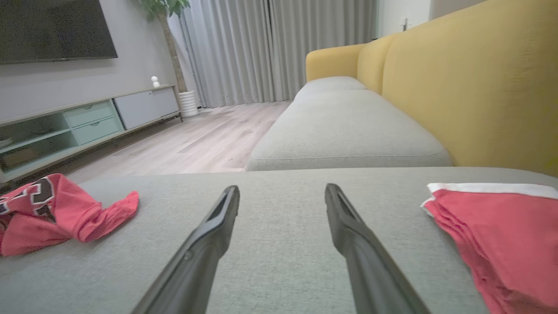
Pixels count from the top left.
* **Euclidean the garment located at 57,211–the point at 347,18:** 12.1ft
* **camera distance difference the point at 347,18 vs the garment located at 57,211:** 8.7ft
* **line length the point at 76,148 to the point at 216,82:** 8.2ft
* **the point at 76,148/the point at 94,39 closer to camera:** The point at 76,148
* **extra camera distance the point at 216,82 compared to the point at 489,104:** 10.7ft
